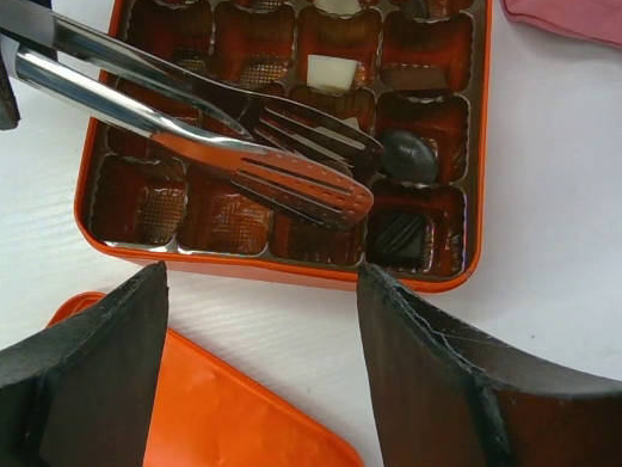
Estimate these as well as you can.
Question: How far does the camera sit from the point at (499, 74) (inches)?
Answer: About 11.7 in

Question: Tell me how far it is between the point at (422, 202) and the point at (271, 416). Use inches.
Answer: About 5.2 in

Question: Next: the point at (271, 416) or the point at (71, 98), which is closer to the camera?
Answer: The point at (71, 98)

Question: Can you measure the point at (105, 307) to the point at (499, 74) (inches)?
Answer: About 10.4 in

